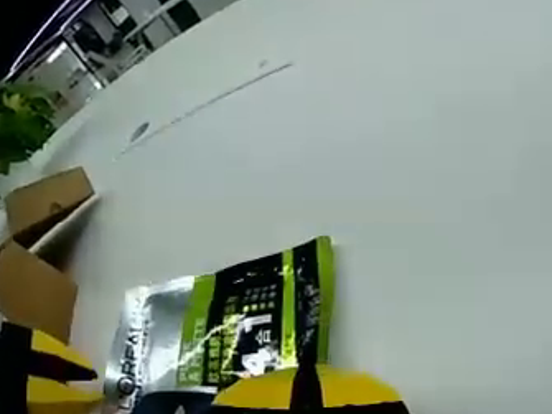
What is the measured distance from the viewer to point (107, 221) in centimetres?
35.1

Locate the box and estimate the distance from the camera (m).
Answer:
[32, 264], 0.260 m

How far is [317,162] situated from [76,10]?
20.547ft

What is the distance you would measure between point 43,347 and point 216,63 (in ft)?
1.486

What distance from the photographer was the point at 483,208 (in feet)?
0.490

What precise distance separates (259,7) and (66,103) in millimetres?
5593

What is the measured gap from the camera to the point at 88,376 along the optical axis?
0.181 m

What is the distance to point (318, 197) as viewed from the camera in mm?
212

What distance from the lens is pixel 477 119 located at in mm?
185

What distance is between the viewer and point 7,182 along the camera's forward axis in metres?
0.610

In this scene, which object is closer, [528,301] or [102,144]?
[528,301]

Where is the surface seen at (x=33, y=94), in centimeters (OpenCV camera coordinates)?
(-58.2, -26.7, 65.0)

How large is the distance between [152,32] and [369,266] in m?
4.686

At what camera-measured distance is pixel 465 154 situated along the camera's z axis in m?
0.174

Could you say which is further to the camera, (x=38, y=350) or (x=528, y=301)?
(x=38, y=350)

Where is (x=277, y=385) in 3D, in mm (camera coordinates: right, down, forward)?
(0, 51, 91)

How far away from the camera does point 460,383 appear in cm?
10.9

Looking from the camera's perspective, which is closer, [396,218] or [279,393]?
[279,393]
